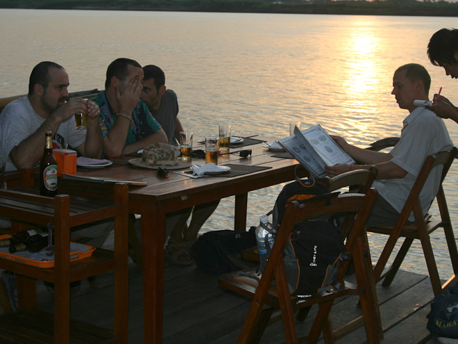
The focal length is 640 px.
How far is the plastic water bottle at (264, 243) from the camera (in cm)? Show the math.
Edge pixels: (263, 215), (263, 271)
Physical span ≈ 23.4 cm
Span in the image = 271 - 215 = 56 px
Depth = focal length * physical span / span in the image = 640 * 23.4 / 56 = 267.4 cm
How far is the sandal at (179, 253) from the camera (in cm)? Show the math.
Edge pixels: (165, 255), (191, 255)
Physical span ≈ 16.7 cm
Span in the image = 191 - 165 = 26 px
Depth = focal length * physical span / span in the image = 640 * 16.7 / 26 = 411.1 cm
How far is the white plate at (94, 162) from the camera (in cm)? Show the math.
Edge pixels: (76, 160), (112, 164)
Physical span ≈ 18.6 cm
Span in the image = sqrt((112 - 76)^2 + (164 - 160)^2) = 36 px
Depth = focal length * physical span / span in the image = 640 * 18.6 / 36 = 330.7 cm
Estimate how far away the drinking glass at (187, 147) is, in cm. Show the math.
Edge pixels: (186, 132), (185, 160)
Physical span ≈ 15.7 cm
Span in the image = sqrt((186 - 185)^2 + (160 - 132)^2) = 28 px
Depth = focal length * physical span / span in the image = 640 * 15.7 / 28 = 358.9 cm
